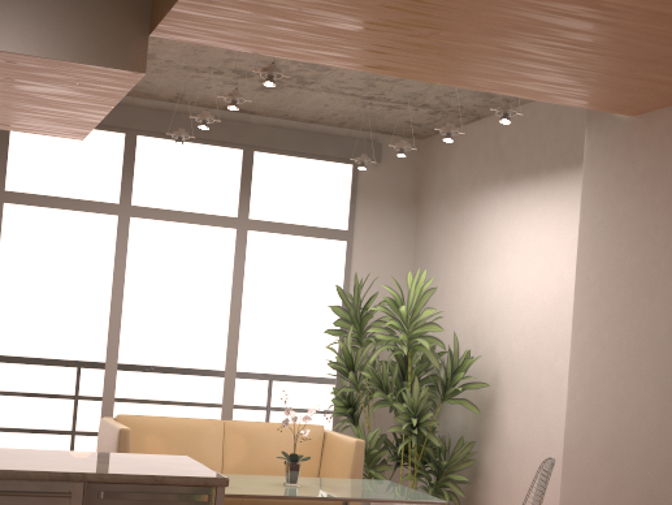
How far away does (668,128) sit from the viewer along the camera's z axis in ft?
19.1

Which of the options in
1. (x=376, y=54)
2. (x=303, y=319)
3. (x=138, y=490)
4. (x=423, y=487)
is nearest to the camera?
(x=138, y=490)

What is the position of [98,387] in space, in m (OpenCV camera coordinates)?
(-1.97, 1.11, 9.44)

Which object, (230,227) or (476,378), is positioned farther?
(230,227)

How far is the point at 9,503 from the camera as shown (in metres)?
4.27

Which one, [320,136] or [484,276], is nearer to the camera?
[484,276]

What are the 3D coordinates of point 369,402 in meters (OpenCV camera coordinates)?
(0.30, 1.35, 10.26)

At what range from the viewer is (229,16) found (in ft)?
15.9

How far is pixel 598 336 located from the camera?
20.3ft

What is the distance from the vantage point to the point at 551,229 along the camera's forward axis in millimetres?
8191

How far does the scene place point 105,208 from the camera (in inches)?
376

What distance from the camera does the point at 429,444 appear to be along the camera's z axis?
351 inches

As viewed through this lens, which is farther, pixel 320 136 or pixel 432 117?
pixel 320 136

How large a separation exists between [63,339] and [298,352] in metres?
2.03

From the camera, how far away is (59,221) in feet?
30.9

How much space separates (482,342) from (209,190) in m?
2.69

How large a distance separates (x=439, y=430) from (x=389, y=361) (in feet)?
3.62

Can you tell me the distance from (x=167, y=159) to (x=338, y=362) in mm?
2248

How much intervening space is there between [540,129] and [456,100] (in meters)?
0.72

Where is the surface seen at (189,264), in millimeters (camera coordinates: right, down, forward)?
(-1249, 108, 9756)

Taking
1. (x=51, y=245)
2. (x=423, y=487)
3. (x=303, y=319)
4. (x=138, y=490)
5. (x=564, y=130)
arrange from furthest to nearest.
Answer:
(x=303, y=319) → (x=51, y=245) → (x=423, y=487) → (x=564, y=130) → (x=138, y=490)

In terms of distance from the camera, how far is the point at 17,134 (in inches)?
367

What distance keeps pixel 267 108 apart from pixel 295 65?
1604mm
